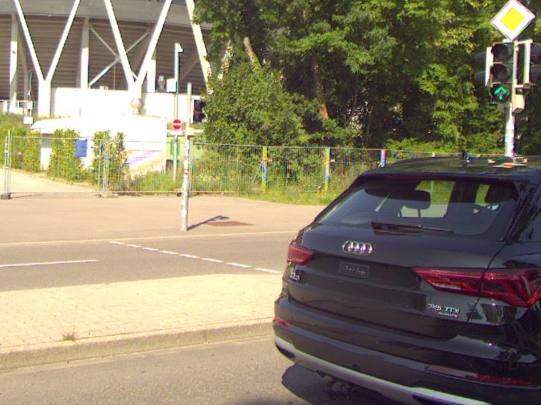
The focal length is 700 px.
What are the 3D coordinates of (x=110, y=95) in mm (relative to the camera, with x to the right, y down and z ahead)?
(-17656, -11423, 75999)

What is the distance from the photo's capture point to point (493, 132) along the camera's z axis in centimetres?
4100

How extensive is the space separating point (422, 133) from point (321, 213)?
37445 mm

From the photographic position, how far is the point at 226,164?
29.1 metres

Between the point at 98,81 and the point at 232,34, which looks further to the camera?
the point at 98,81

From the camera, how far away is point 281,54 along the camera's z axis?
32.9 meters

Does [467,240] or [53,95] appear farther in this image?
[53,95]

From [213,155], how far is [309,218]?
26.3 meters

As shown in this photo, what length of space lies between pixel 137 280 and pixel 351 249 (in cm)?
453

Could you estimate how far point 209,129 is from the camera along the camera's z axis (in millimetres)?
31969

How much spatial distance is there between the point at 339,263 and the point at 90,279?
452cm

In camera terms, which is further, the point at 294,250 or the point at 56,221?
the point at 56,221

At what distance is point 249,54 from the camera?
3559cm

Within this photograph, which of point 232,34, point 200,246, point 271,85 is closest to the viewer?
point 200,246

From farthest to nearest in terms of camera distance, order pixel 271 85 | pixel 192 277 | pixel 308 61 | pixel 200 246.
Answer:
pixel 308 61, pixel 271 85, pixel 200 246, pixel 192 277

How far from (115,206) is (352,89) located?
2016 centimetres

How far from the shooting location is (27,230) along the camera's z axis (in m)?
14.3

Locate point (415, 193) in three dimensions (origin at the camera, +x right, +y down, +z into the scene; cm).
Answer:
(78, -5, 408)

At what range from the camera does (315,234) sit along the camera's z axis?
401 centimetres

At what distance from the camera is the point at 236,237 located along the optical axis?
14.9 m

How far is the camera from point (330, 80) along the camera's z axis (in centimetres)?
3597

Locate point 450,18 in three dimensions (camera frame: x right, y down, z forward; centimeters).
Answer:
(926, -934, 3858)

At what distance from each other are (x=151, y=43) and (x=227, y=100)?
4758cm
